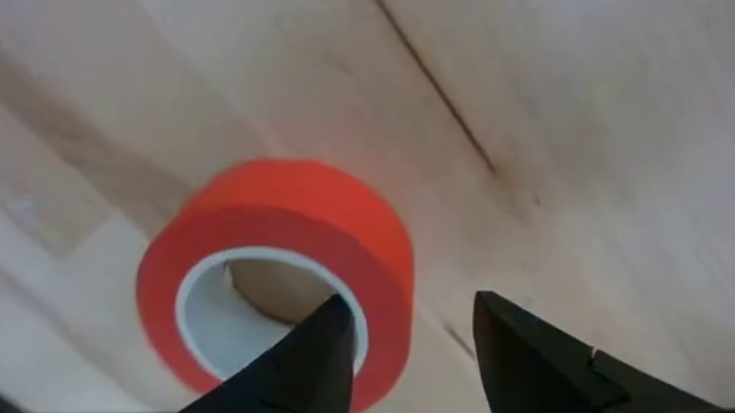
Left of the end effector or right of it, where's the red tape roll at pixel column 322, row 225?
Left, no doubt.
